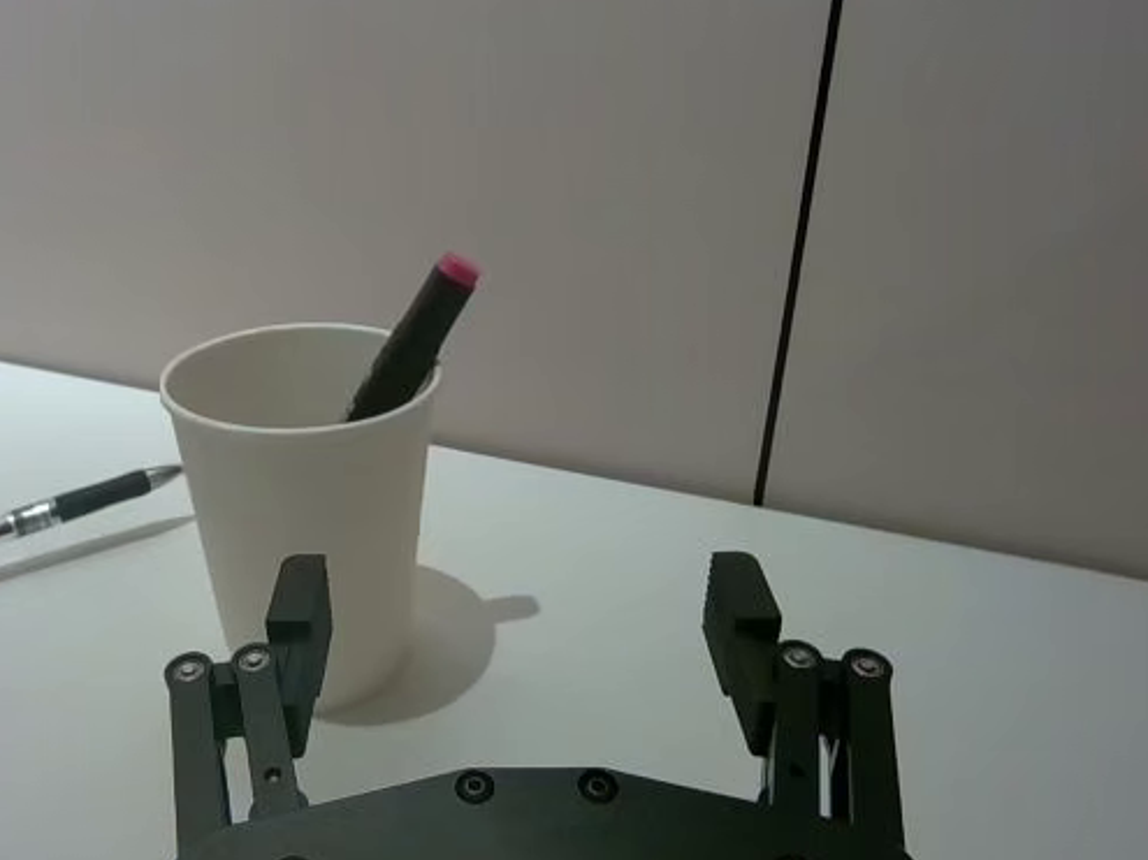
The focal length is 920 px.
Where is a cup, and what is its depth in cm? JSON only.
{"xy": [288, 478], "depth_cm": 25.6}
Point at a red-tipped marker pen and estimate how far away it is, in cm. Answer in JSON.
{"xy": [407, 358], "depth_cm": 28.9}
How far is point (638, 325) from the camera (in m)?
0.43
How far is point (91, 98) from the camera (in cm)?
48.7
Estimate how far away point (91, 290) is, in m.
0.54
